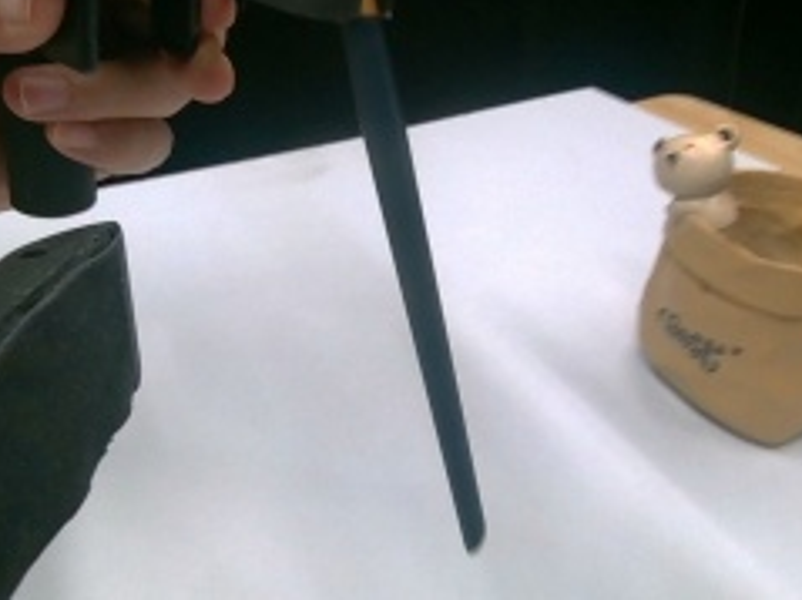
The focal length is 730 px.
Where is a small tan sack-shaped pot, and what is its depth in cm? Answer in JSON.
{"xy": [749, 289], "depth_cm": 24.1}
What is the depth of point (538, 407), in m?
0.287
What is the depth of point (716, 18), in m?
1.381
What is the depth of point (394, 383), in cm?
30.2
